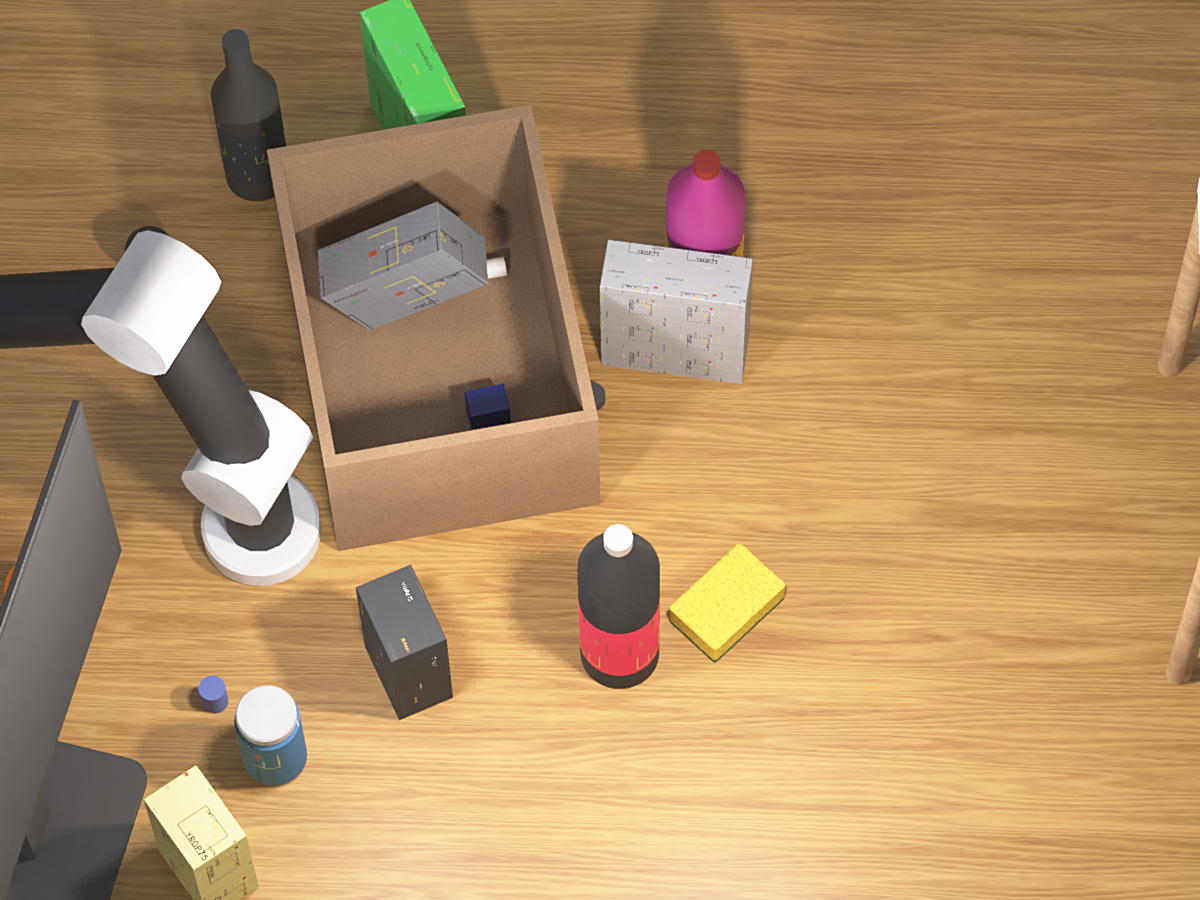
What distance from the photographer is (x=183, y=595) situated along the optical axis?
4.703 meters

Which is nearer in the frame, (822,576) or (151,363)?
(151,363)

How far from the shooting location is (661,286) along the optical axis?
15.238 feet

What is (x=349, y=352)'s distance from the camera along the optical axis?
4.828m

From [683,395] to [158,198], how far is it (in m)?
0.665

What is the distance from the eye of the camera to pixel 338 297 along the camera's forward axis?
4764 millimetres

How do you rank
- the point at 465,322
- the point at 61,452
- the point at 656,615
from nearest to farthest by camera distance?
the point at 61,452 < the point at 656,615 < the point at 465,322

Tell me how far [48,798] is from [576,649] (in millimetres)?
603

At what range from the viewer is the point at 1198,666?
4.654m

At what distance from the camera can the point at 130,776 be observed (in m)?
4.601

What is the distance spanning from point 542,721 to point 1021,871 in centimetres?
54.9

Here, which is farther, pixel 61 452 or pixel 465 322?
pixel 465 322

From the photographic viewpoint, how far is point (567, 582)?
4.706m

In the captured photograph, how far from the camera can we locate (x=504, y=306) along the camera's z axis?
4.852 m

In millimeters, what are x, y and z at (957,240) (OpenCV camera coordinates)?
(415, -243, 4886)

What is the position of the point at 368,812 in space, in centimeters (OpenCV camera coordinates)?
(-25.3, 39.6, 459.1)

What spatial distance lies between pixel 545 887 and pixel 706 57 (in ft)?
3.463
